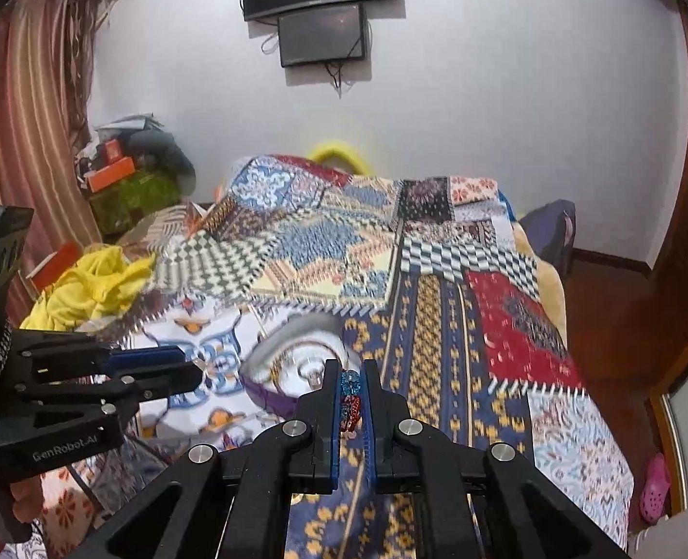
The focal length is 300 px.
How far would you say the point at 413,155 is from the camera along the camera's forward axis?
1334 millimetres

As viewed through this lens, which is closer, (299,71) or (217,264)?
(217,264)

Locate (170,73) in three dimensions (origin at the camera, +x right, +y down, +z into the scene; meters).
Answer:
(-1.016, -1.235, 1.227)

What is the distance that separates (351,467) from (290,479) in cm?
13.3

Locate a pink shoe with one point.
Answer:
(654,489)

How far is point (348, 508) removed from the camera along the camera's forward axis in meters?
0.146

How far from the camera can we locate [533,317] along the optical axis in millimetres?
292

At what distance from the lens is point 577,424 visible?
16.9 centimetres

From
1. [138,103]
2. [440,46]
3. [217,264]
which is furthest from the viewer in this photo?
[138,103]

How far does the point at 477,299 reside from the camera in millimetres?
305

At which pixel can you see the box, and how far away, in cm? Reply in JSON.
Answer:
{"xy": [267, 392], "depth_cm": 20.3}

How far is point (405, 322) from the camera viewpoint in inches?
11.27

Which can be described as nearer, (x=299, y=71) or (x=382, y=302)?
(x=382, y=302)

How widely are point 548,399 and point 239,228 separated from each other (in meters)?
0.584

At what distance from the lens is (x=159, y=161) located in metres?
1.400

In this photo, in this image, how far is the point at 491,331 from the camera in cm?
26.0

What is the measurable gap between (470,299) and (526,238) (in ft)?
1.325

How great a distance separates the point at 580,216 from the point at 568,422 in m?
1.623

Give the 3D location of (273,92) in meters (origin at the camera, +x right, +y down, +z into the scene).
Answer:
(-0.353, -0.947, 1.270)
